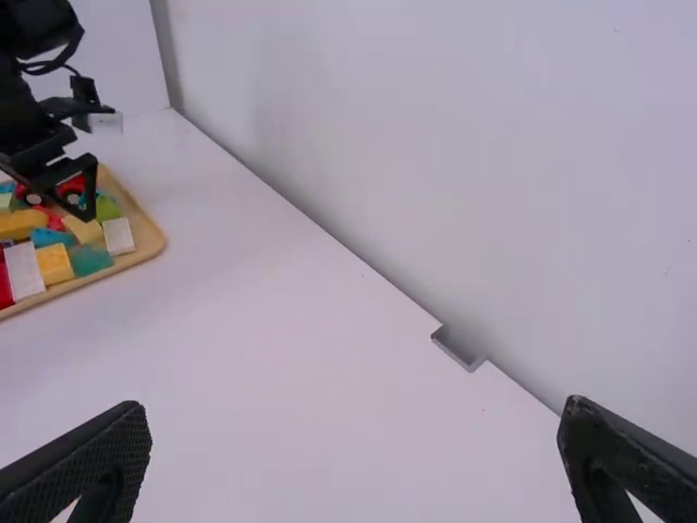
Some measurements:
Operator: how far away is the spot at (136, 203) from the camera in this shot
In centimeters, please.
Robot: 62.9 centimeters.
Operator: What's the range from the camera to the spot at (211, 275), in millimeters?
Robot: 552 millimeters.
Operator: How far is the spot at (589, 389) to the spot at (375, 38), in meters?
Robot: 0.435 meters.
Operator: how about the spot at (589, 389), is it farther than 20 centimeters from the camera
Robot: Yes.
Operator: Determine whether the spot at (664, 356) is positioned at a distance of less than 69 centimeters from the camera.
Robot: Yes.
